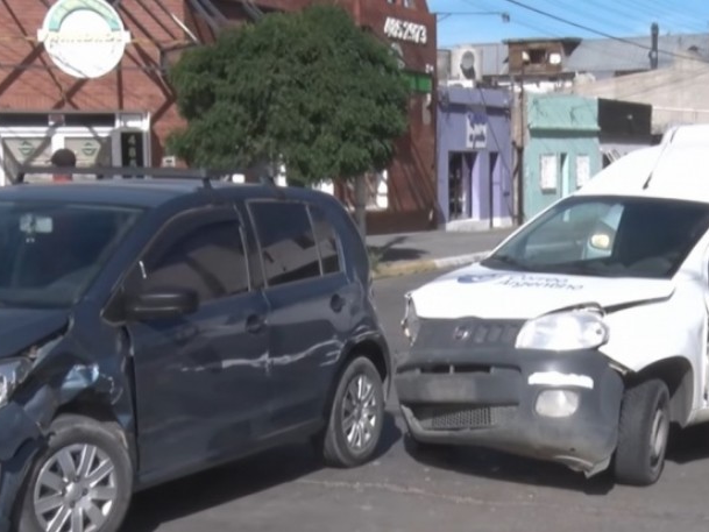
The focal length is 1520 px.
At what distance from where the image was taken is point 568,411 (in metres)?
8.28

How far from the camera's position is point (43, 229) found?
25.3ft

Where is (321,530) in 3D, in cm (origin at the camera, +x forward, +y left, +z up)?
(777, 17, -135)

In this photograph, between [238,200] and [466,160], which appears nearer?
[238,200]

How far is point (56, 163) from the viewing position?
16.9m

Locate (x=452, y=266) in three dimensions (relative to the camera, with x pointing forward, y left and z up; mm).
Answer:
(28486, -1836, 0)

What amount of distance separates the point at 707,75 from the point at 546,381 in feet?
181

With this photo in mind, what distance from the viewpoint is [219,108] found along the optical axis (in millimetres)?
24497

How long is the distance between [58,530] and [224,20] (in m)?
21.3

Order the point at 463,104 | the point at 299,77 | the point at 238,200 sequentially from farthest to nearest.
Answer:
1. the point at 463,104
2. the point at 299,77
3. the point at 238,200

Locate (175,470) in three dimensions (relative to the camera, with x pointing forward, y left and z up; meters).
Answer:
(7.60, 0.90, -1.03)

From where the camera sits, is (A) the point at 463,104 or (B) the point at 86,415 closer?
(B) the point at 86,415

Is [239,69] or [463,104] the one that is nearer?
[239,69]

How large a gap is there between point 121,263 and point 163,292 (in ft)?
0.82

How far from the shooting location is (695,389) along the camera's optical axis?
8940 mm

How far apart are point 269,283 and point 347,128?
15.8 m

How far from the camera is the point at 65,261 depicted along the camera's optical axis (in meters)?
7.42

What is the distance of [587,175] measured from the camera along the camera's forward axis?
159ft

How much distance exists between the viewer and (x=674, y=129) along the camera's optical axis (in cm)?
1116

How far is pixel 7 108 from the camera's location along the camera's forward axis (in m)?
26.5

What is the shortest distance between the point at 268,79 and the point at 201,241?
1624cm

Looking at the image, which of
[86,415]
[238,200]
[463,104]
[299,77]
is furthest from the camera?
[463,104]

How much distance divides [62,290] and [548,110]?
3907 cm
